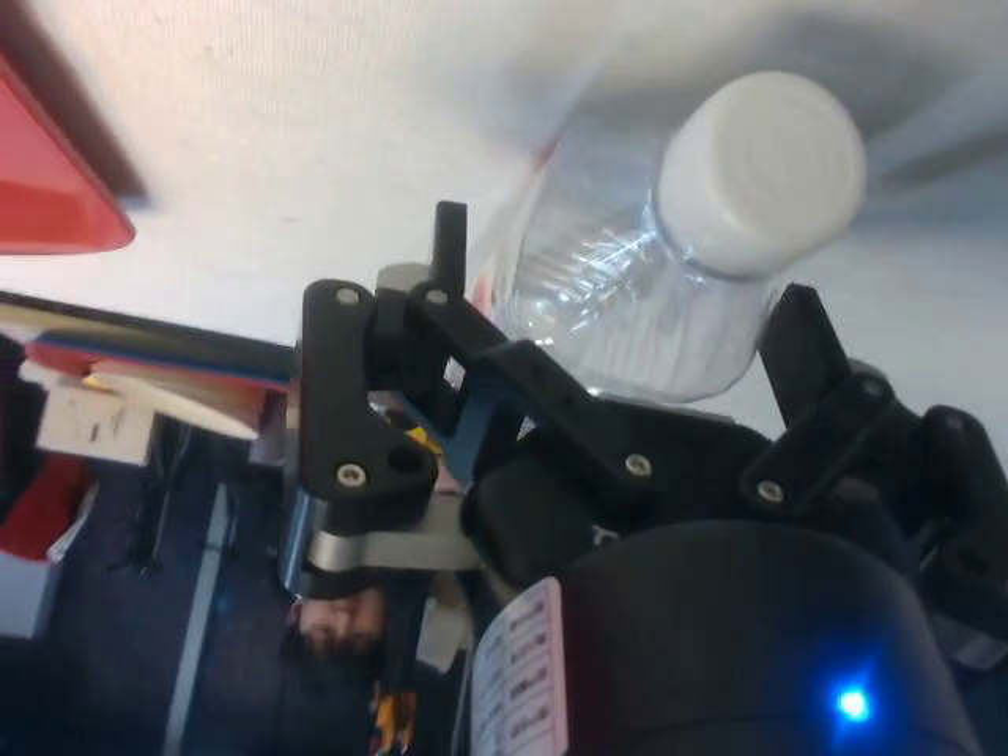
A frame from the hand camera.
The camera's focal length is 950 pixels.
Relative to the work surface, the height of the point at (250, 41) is 0.0 inches.
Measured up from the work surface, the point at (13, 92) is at 0.7 inches.
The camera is 4.1 inches above the work surface.
